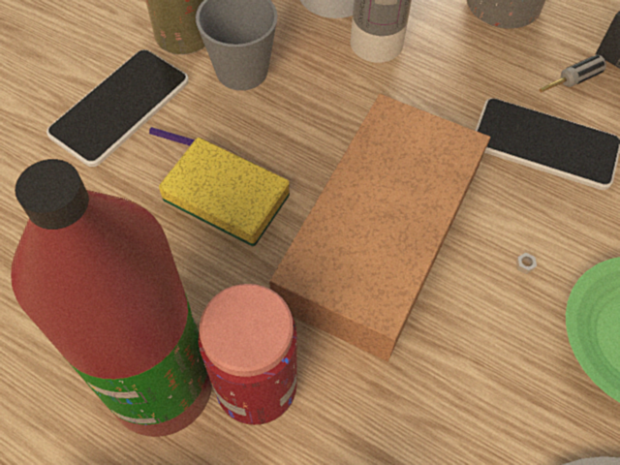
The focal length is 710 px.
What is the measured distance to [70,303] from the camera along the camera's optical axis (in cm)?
36.6

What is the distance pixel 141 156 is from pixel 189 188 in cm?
8.2

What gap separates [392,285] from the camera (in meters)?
0.59

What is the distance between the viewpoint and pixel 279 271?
59.5 cm

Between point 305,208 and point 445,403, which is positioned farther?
point 305,208

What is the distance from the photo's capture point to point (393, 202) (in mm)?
630

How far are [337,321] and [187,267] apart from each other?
0.16 m

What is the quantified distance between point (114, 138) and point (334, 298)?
0.30 m

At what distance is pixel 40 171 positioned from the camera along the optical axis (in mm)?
334

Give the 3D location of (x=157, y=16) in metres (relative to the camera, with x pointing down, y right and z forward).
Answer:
(-0.224, -0.159, 0.737)

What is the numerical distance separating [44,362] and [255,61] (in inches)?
13.82

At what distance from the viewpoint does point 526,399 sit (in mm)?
600

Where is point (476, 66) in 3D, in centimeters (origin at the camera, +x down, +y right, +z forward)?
(-18.3, 18.3, 78.2)

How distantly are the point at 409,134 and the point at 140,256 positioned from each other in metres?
0.36

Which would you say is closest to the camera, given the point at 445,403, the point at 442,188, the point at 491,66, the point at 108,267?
the point at 108,267

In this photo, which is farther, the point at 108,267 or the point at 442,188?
the point at 442,188

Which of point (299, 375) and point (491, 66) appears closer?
point (299, 375)

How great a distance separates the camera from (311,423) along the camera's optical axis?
588mm

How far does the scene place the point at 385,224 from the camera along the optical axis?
0.62 m

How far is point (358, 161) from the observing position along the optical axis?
65.2 centimetres

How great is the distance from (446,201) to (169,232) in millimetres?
261

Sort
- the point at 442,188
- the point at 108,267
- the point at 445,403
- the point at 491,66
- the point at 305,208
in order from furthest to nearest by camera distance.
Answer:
1. the point at 491,66
2. the point at 305,208
3. the point at 442,188
4. the point at 445,403
5. the point at 108,267

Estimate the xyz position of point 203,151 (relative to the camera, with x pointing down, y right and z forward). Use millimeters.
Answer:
(-79, -103, 689)
